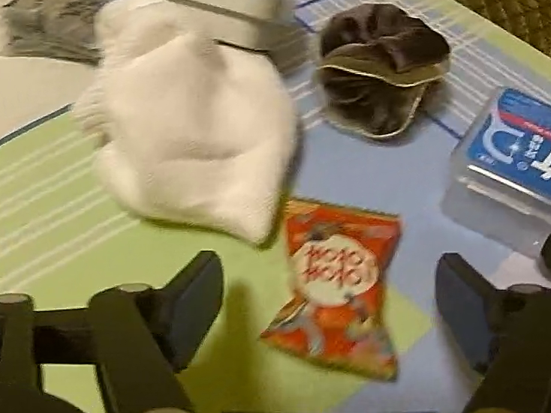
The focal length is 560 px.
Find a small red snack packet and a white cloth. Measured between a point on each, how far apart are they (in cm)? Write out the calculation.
Small red snack packet: pixel (338, 248), depth: about 17.9 cm
White cloth: pixel (192, 120), depth: about 19.1 cm
Offset across the image: about 6.5 cm
Depth offset = 19.1 - 17.9 = 1.2 cm
Straight-line distance = sqrt(offset across the image^2 + depth offset^2) = sqrt(6.5^2 + 1.2^2) = 6.6 cm
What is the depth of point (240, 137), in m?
0.200
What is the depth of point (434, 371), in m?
0.165
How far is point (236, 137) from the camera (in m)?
0.200
